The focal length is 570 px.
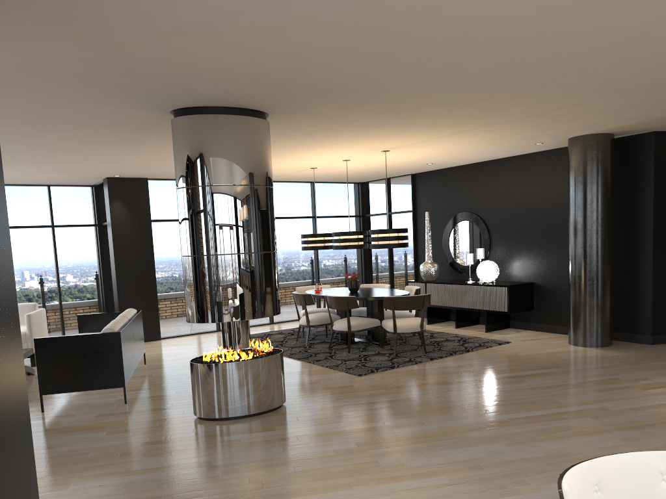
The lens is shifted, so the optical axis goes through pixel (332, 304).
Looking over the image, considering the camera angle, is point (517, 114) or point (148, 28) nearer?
point (148, 28)

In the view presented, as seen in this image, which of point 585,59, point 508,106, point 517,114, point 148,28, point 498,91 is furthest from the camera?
point 517,114

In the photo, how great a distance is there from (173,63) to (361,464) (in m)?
2.95

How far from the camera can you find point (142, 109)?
15.9 feet

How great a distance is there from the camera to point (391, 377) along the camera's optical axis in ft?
21.1

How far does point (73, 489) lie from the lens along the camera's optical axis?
382 centimetres

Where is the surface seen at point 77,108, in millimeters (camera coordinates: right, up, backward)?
(-2098, 1606, -4707)

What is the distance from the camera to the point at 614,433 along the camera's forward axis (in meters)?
4.38

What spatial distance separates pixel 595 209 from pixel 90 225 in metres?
8.21

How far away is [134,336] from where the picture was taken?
22.4 feet

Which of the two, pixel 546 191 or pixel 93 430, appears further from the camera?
pixel 546 191

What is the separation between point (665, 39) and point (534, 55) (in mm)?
788

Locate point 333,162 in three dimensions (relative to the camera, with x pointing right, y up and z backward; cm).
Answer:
(0, 216, -869)

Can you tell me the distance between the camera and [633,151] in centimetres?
746

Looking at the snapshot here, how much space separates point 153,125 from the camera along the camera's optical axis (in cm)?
550

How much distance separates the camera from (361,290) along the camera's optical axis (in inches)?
347

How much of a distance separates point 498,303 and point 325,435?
497cm

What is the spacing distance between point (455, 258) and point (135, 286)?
18.1ft

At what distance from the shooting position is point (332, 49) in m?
3.55

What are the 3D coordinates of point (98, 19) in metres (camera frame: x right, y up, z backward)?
(-1.19, 1.45, -2.91)

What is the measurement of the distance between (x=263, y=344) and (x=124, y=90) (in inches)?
97.2

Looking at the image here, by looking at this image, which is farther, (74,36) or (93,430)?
(93,430)

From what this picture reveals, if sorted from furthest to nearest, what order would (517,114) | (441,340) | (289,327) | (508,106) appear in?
(289,327) > (441,340) > (517,114) > (508,106)
